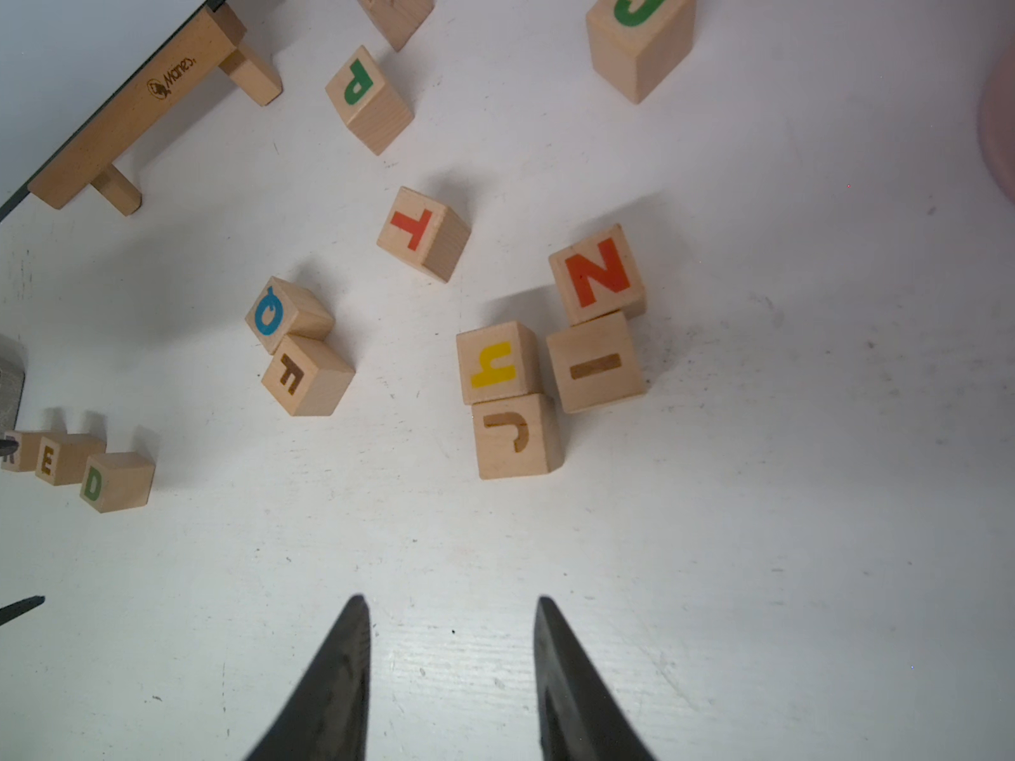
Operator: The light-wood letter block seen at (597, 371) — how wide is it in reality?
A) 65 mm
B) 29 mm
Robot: B) 29 mm
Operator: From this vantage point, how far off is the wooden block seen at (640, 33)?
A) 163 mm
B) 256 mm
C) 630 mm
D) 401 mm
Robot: A) 163 mm
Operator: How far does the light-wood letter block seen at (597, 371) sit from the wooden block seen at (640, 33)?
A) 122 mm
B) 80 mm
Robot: A) 122 mm
